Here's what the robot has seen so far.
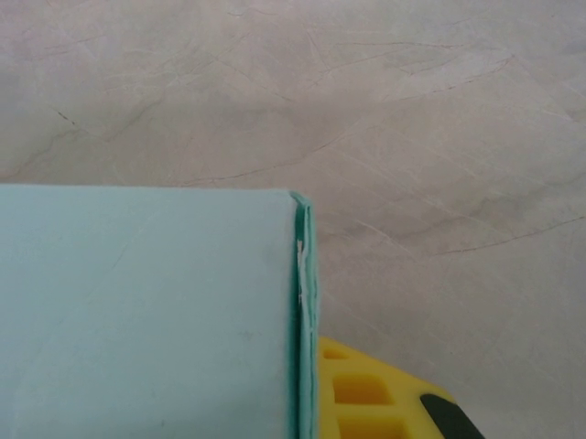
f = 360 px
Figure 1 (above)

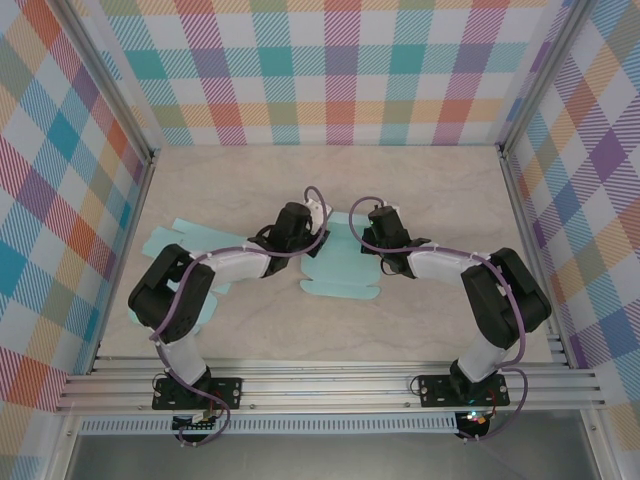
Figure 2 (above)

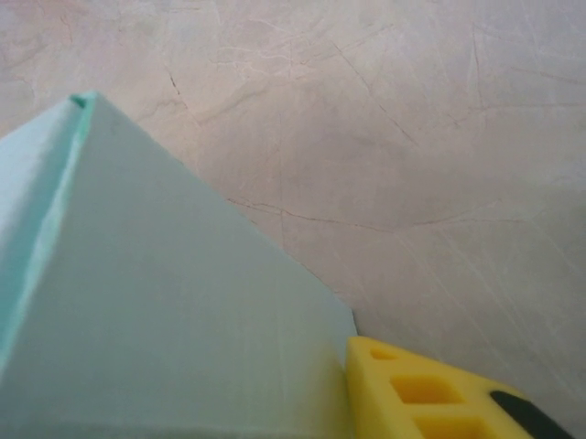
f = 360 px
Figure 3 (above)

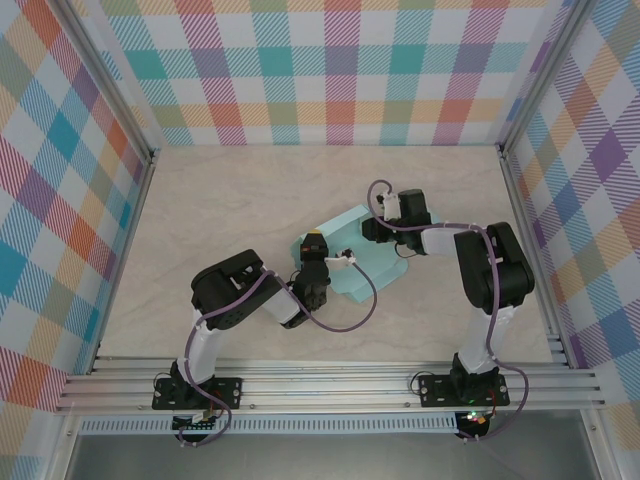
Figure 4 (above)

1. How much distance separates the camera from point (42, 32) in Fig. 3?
32.1 cm
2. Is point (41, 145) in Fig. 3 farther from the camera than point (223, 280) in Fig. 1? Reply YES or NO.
NO
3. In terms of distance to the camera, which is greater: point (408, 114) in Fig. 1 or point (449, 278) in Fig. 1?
point (408, 114) in Fig. 1
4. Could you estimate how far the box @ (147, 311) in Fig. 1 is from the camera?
6.8 cm
